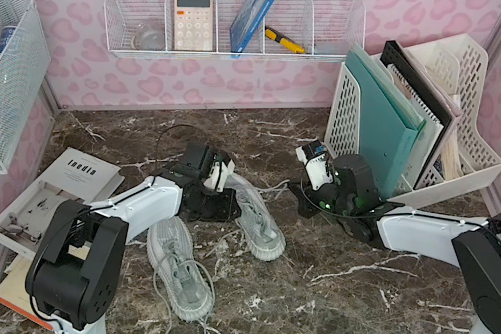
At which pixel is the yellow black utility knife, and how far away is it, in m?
(289, 43), 0.992 m
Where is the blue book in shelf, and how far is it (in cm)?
(256, 4), 89.3 cm
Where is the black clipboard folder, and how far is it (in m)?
(393, 54), 0.910 m
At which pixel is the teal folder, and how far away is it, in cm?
(392, 124), 78.5 cm
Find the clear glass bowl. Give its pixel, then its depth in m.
(149, 39), 0.946 m
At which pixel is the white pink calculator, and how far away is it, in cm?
(193, 15), 96.4 cm
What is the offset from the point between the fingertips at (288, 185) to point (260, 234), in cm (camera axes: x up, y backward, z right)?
-10.0, 3.8, -6.4
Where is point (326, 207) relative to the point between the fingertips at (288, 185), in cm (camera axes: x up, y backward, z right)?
-3.3, 11.6, 5.9
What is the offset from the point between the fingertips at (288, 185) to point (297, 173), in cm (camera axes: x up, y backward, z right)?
1.6, -14.2, 4.0
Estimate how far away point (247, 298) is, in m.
0.88
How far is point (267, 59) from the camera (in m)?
1.16
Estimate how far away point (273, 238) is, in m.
0.91
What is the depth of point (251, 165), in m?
1.10
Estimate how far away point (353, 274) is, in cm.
91.5
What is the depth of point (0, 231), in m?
0.94
